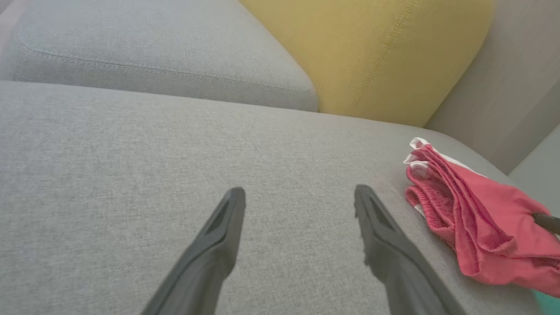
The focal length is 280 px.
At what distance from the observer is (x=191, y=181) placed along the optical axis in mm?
223

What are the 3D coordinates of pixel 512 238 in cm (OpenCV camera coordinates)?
(19.8, 6.9, 21.5)

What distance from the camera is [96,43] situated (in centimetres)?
43.6

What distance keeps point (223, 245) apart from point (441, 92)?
760mm

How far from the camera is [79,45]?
42.3 centimetres

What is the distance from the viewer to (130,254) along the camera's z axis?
0.537 ft

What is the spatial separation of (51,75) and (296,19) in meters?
0.62

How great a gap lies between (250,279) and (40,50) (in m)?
0.45

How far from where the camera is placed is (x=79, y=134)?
0.762ft

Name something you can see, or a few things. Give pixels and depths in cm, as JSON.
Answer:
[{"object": "yellow cushion", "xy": [366, 28], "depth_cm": 57.7}]

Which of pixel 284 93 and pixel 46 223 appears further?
pixel 284 93

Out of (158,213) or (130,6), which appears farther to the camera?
(130,6)

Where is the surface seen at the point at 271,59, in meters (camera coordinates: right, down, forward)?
(-0.018, -0.216, 0.621)

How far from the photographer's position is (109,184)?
0.653ft

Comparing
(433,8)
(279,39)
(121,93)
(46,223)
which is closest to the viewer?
(46,223)

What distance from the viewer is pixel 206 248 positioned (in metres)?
0.07

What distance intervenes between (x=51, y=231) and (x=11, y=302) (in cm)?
4.1

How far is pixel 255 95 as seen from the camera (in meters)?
0.55
